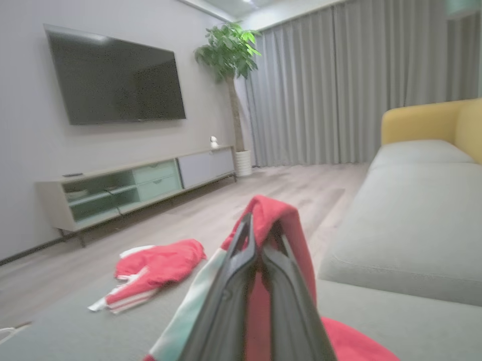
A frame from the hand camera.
### Is the wall-mounted television small enough across to fit a 1 metre opening? Return a boolean.
True

### What depth would a depth sensor at the camera report for the potted plant? Round it.
3.0 metres.

### In terms of depth, which comes first from the camera: the red cloth at [356, 347] or the wall-mounted television?
The red cloth.

